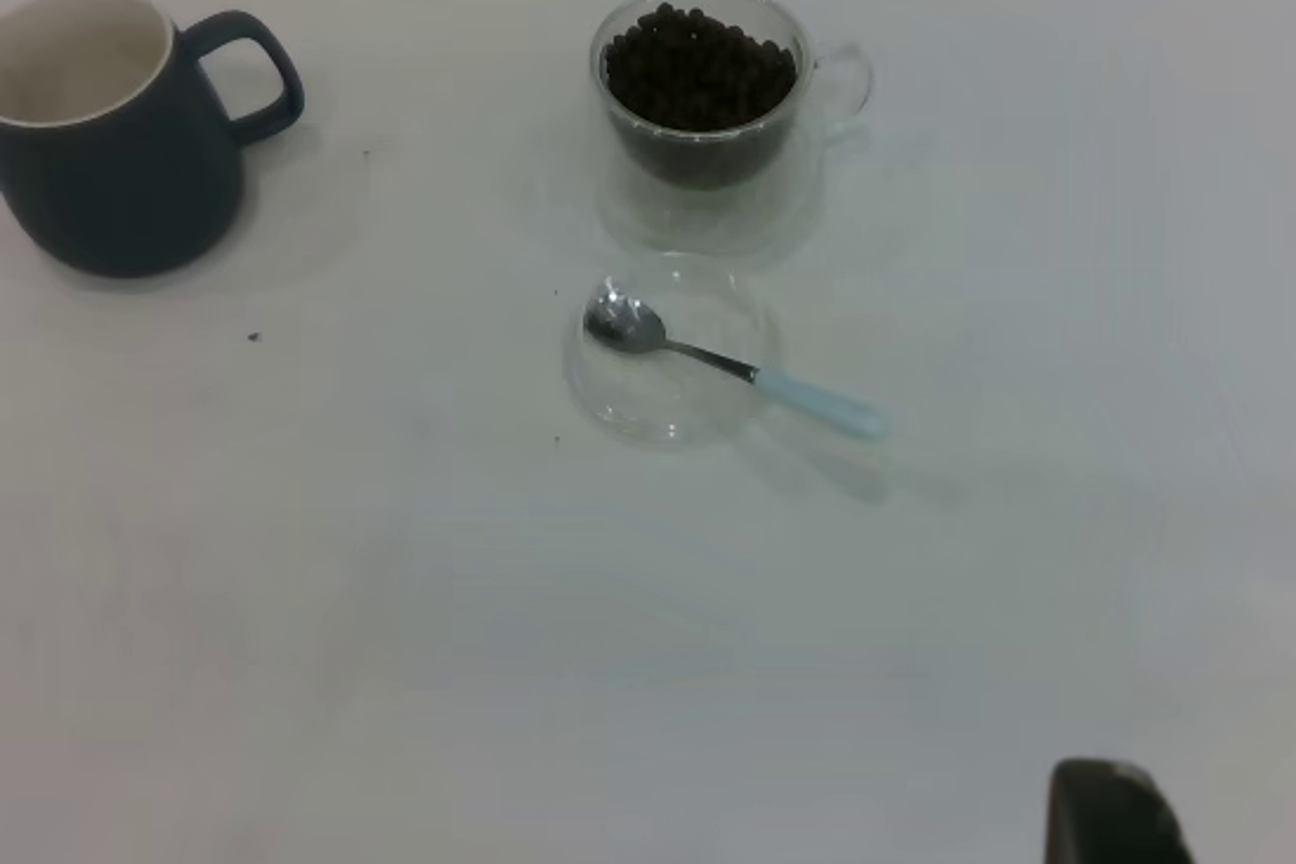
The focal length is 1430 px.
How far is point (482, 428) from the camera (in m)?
0.556
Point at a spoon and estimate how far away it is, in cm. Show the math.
Pixel: (622, 324)
Opposite edges: (588, 302), (865, 438)
Apparent span = √((865 − 588)² + (438 − 302)²) = 309 px
True span ≈ 12.9 cm
Depth = focal length × true span ÷ apparent span = 1430 × 12.9 ÷ 309 = 59.7 cm
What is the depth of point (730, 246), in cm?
60.4
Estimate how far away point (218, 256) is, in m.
0.602
